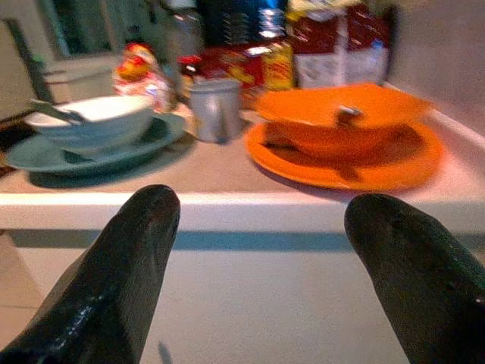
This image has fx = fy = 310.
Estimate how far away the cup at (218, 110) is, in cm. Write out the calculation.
True size ≈ 6.4 cm
Edges: (193, 113), (239, 109)
Size in pixels = √((239 − 193)² + (113 − 109)²) = 46 px
Depth = focal length × true size / size in pixels = 310 × 6.4 / 46 = 43.1 cm
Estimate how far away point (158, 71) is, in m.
0.614
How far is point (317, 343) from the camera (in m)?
0.359
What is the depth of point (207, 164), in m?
0.363
